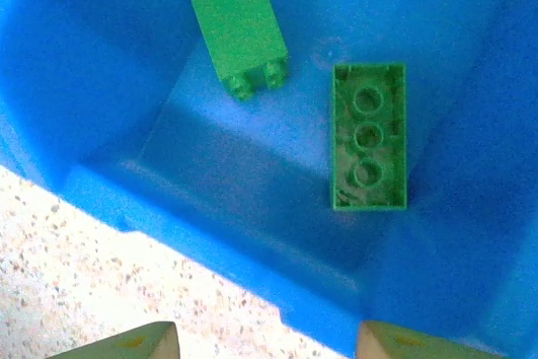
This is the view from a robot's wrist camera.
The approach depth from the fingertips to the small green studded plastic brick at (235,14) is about 11.4 cm.
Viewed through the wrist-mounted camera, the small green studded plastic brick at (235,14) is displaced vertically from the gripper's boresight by 6.6 cm up.
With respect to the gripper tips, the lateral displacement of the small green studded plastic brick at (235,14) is 1.3 cm to the left.
